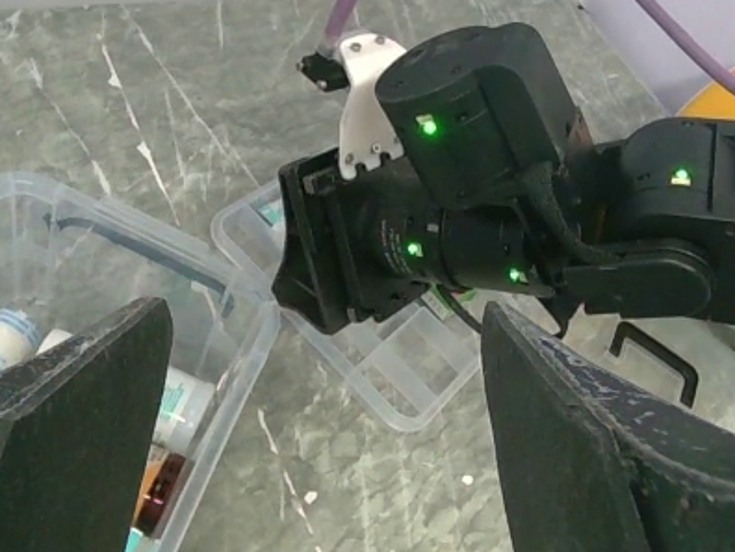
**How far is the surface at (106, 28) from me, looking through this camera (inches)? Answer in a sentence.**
The surface at (106, 28) sits 23.6 inches from the camera.

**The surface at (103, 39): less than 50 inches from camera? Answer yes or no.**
Yes.

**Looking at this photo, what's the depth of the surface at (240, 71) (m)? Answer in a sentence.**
The surface at (240, 71) appears at a camera distance of 0.630 metres.

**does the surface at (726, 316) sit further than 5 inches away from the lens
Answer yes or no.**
Yes.

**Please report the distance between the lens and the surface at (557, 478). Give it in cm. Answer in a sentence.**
The distance from the camera to the surface at (557, 478) is 10.4 centimetres.

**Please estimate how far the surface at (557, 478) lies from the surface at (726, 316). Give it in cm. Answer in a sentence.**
The estimated distance from the surface at (726, 316) to the surface at (557, 478) is 23.3 centimetres.

